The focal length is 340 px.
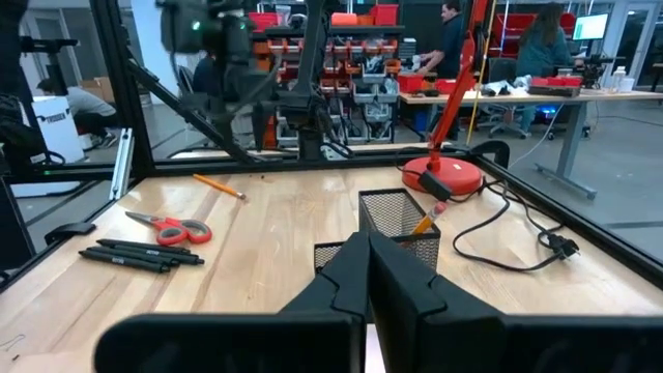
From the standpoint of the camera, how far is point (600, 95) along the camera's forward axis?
7.669 feet

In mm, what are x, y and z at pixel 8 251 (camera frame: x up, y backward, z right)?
(-328, -1748, -1708)

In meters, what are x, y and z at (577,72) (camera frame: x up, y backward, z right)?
(0.968, -2.746, 2.025)

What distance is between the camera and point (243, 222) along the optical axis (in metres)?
0.527

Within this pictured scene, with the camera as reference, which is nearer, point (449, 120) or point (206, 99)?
point (206, 99)

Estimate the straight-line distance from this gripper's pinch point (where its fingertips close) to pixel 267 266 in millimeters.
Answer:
330

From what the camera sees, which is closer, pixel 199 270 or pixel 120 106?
pixel 199 270

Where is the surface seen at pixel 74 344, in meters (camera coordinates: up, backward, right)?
(-0.146, -0.310, -0.242)

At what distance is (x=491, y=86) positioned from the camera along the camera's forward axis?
237.7cm

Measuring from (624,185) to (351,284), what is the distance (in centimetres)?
361.4

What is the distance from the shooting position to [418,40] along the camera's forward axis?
3281 millimetres

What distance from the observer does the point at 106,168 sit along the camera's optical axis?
0.727 m

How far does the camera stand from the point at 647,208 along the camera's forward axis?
238.7 centimetres

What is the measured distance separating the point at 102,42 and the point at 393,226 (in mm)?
639

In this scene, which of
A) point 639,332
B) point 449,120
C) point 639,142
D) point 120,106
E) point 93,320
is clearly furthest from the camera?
point 639,142

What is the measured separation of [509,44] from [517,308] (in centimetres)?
410.2

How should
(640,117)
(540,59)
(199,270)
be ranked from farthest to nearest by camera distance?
(640,117) > (540,59) > (199,270)

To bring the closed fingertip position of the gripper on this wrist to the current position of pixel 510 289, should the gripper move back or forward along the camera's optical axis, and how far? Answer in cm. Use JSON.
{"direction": "forward", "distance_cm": 25.8}

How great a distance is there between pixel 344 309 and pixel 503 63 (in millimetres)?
3570

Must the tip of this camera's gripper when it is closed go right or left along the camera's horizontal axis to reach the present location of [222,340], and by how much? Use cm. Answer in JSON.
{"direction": "left", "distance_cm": 2.2}

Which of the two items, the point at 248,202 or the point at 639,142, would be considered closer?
the point at 248,202

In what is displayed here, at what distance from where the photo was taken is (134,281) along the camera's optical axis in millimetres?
393

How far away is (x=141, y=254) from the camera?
16.90 inches

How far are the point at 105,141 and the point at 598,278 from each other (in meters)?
4.226

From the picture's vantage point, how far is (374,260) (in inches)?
3.34

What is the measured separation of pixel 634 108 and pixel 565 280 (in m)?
6.795

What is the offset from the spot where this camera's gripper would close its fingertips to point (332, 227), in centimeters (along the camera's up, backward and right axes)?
(-3.9, -39.5, -1.2)
